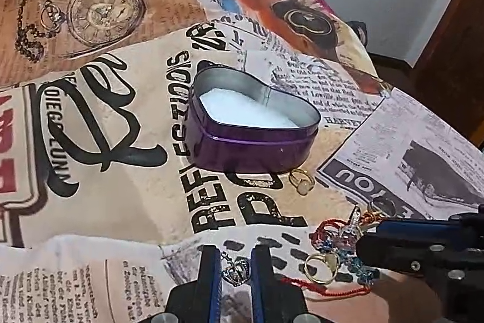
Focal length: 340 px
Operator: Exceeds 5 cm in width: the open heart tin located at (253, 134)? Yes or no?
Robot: Yes.
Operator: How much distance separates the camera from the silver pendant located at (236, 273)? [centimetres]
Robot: I'd say 15.7 cm.
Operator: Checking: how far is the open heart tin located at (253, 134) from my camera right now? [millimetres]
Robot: Estimated at 208 mm.
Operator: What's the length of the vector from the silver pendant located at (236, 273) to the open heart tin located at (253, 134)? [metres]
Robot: It's about 0.087 m.
